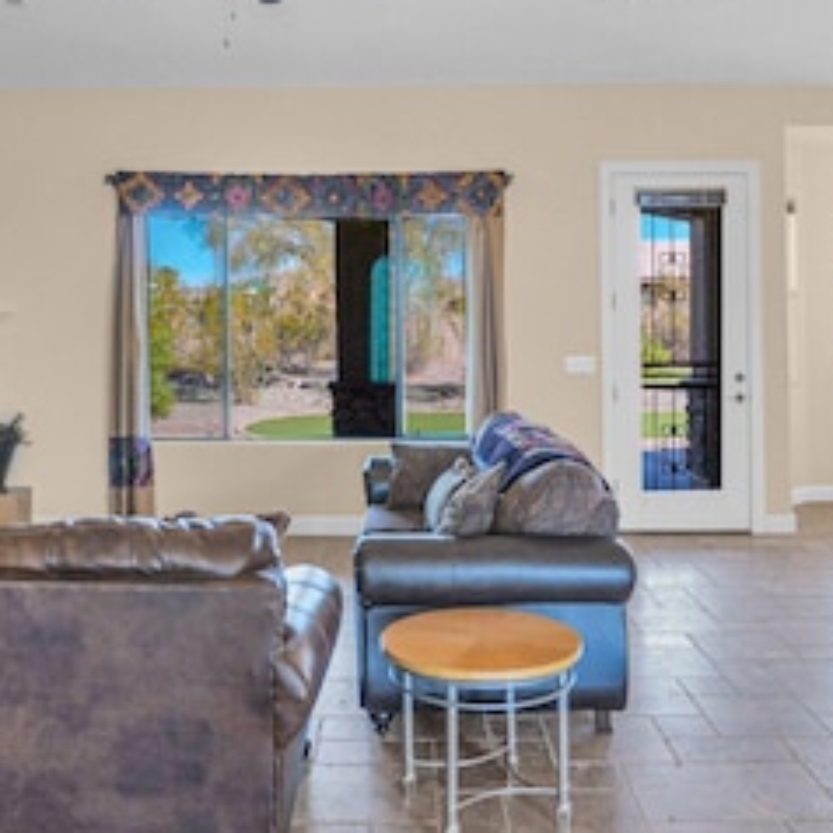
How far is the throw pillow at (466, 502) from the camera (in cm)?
328.1
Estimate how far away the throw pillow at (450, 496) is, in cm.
400.8
